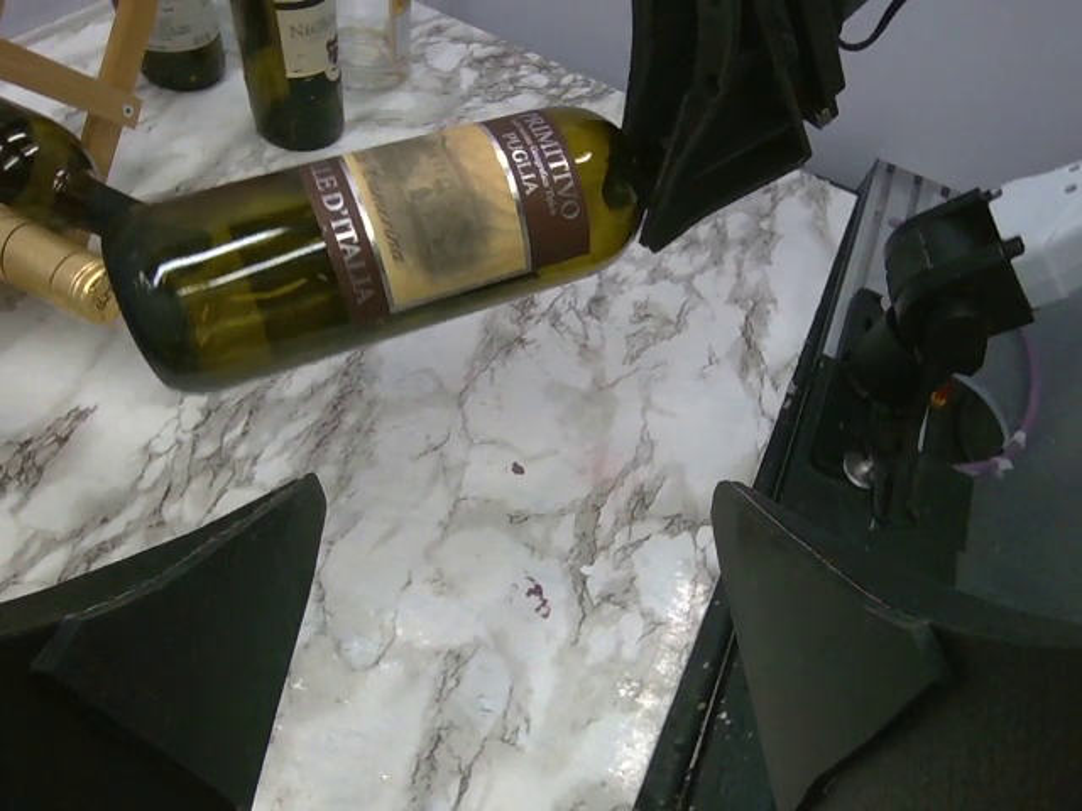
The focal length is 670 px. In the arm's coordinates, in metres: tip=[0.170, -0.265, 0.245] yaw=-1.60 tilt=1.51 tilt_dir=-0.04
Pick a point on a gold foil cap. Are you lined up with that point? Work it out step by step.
Gold foil cap: at (43, 262)
Spot straight below the gripper: (465, 719)
Error right in the image: about -0.193 m
Error up in the image: about 0.139 m
Image right, in the arm's axes = (cos(yaw), sin(yaw)) = (cos(-1.60), sin(-1.60)) = (-0.029, -1.000)
Image up, in the arm's axes = (-sin(yaw), cos(yaw)) = (1.000, -0.029)
Move = error right * image right + error up * image up = -0.193 * (-0.029, -1.000) + 0.139 * (1.000, -0.029) = (0.145, 0.189) m
Target = tip + move = (0.170, -0.265) + (0.145, 0.189) = (0.315, -0.076) m
Length of the move = sqrt(0.145^2 + 0.189^2) = 0.238 m
Lined up (within 0.02 m)? 0.238 >= 0.02, so no
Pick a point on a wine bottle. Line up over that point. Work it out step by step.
Wine bottle: at (51, 185)
Spot straight below the gripper: (465, 719)
Error right in the image: about -0.251 m
Error up in the image: about 0.244 m
Image right, in the arm's axes = (cos(yaw), sin(yaw)) = (cos(-1.60), sin(-1.60)) = (-0.029, -1.000)
Image up, in the arm's axes = (-sin(yaw), cos(yaw)) = (1.000, -0.029)
Move = error right * image right + error up * image up = -0.251 * (-0.029, -1.000) + 0.244 * (1.000, -0.029) = (0.251, 0.244) m
Target = tip + move = (0.170, -0.265) + (0.251, 0.244) = (0.421, -0.021) m
Length of the move = sqrt(0.251^2 + 0.244^2) = 0.350 m
Lined up before the move (within 0.02 m)? 0.350 >= 0.02, so no
